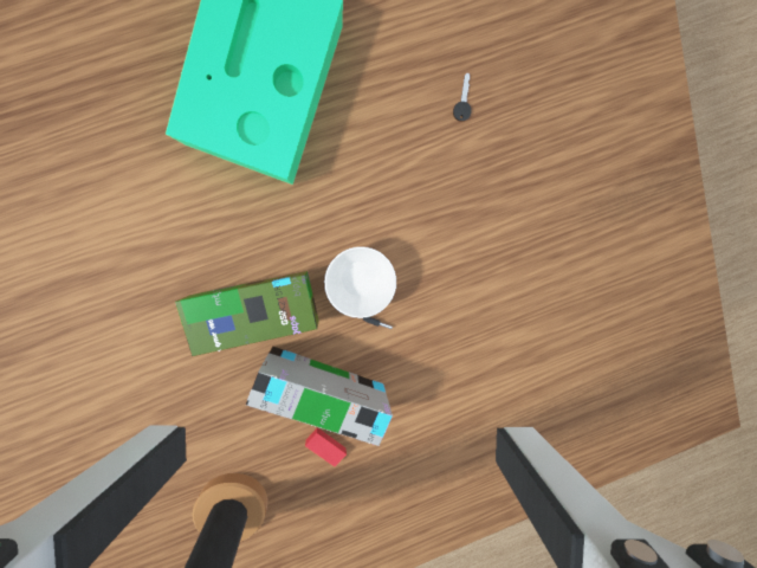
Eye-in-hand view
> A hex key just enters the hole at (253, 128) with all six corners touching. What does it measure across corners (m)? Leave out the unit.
0.03
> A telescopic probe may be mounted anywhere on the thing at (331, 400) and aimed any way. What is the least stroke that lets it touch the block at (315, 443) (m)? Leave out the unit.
0.05
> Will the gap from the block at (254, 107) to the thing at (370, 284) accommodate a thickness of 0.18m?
no
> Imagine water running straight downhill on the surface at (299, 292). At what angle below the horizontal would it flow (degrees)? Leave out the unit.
0
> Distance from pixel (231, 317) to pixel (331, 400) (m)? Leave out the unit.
0.14
